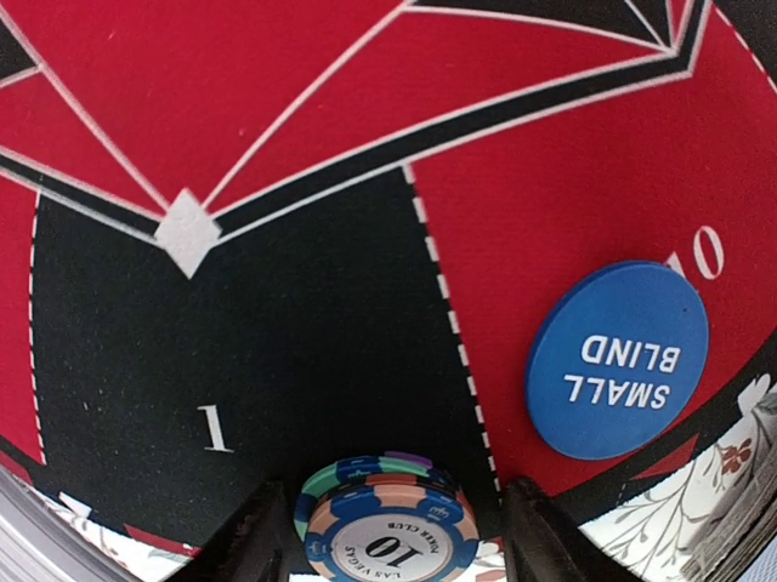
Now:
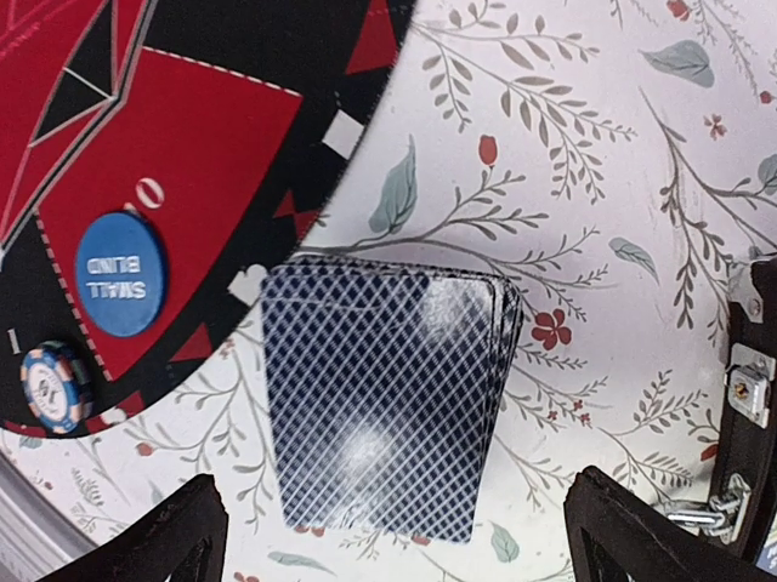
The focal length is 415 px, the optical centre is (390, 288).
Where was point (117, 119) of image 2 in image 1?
[676, 93]
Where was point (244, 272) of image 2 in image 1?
[756, 380]
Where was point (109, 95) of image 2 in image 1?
[666, 44]
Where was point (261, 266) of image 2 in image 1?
[769, 377]
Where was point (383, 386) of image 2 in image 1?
out of view
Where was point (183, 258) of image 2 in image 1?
[716, 358]
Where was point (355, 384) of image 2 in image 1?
out of view
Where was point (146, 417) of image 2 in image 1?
hidden
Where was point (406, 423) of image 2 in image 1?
out of view
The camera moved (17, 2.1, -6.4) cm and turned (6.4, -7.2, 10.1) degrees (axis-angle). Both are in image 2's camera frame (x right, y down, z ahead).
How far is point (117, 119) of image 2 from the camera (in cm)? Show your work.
Match in image 1: (676, 93)
Lens distortion: too large to triangulate
Depth by eye ≈ 12.9 cm
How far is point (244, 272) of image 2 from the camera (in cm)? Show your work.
Match in image 1: (756, 380)
Lens distortion: too large to triangulate
Depth by eye ≈ 13.3 cm
